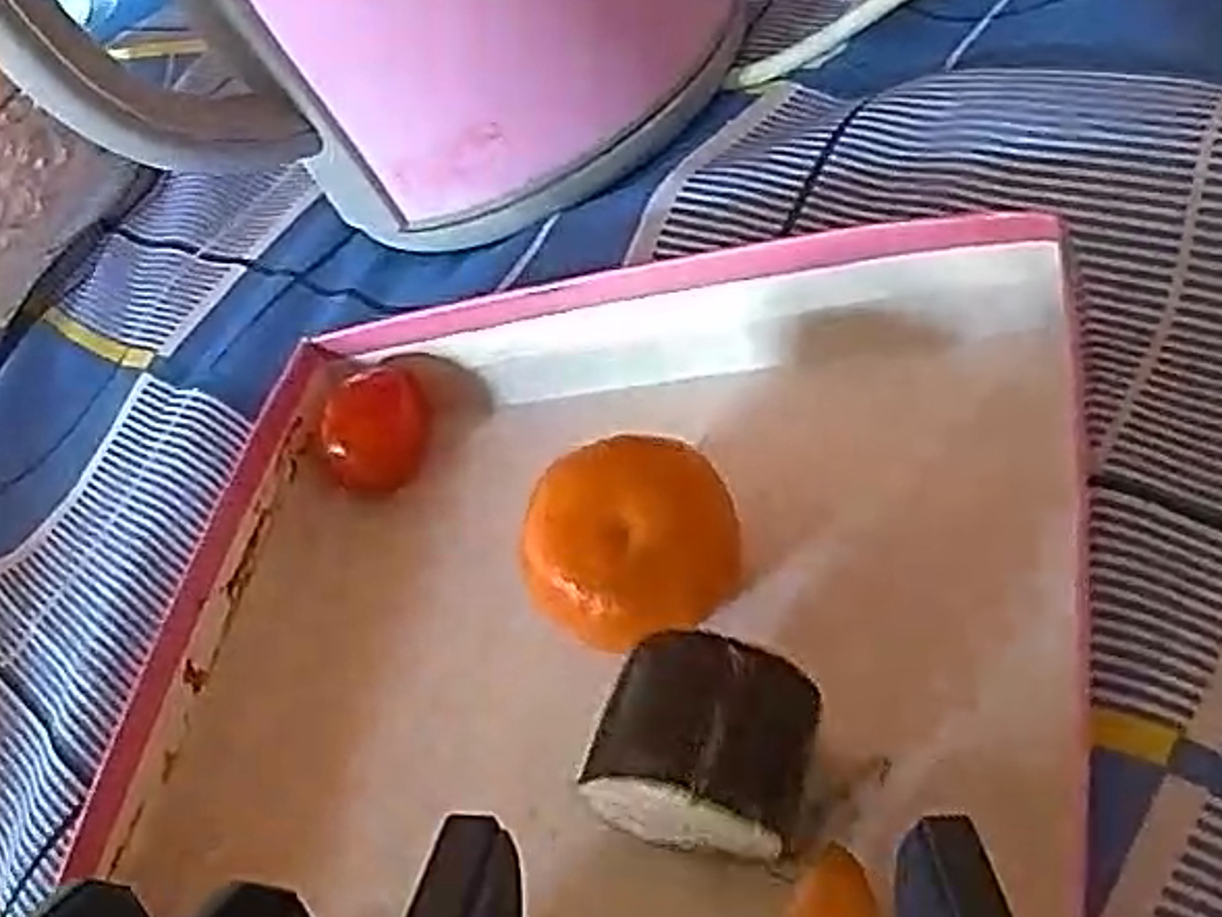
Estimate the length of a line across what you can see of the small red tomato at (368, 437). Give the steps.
Real size ≈ 3.3 cm
Edge pixels: (328, 478), (427, 379)
Apparent size = √((427 - 328)² + (478 - 379)²) = 140 px
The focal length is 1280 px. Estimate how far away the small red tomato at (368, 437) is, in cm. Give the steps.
Depth = focal length × real size / apparent size = 1280 × 3.3 / 140 = 30.2 cm
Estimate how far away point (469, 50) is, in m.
0.31
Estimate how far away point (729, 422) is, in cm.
27.0
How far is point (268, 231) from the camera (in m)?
0.42
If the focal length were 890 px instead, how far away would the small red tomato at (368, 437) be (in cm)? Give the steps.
Depth = focal length × real size / apparent size = 890 × 3.3 / 140 = 21.0 cm
